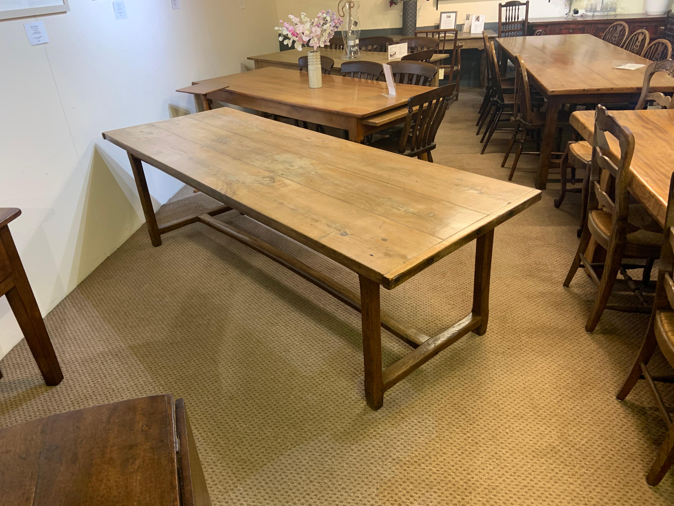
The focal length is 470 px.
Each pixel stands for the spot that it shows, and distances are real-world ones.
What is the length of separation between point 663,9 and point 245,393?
6.45 metres

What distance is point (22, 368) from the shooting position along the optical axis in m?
2.07

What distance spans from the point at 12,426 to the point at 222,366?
1178 millimetres

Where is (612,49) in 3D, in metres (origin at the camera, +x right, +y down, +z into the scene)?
(2.45, -1.81, 4.16)

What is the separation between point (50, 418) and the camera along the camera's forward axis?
855 mm

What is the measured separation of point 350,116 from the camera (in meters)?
2.81

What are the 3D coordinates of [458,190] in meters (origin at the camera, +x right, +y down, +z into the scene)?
(0.44, -0.22, 1.68)

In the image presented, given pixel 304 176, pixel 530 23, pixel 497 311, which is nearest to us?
pixel 304 176

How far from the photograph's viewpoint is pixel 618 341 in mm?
2002

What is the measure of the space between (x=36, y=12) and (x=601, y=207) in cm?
291

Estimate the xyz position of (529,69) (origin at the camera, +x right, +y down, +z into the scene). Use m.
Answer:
(1.48, -1.41, 3.59)

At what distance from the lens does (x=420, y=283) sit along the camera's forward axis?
247cm

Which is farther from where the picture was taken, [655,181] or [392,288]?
[655,181]

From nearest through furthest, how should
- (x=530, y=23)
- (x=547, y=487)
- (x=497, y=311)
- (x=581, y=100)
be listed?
(x=547, y=487)
(x=497, y=311)
(x=581, y=100)
(x=530, y=23)

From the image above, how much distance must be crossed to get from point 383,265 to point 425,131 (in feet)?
6.31

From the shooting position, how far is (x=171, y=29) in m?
3.64

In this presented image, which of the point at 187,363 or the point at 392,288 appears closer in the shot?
the point at 392,288

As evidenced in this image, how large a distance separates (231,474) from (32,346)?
3.18ft

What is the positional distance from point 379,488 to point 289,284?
1.26 m

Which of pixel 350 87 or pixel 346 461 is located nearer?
pixel 346 461

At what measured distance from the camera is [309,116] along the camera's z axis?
3119mm

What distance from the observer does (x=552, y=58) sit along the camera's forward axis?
3.95 m

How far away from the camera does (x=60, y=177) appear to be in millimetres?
2484
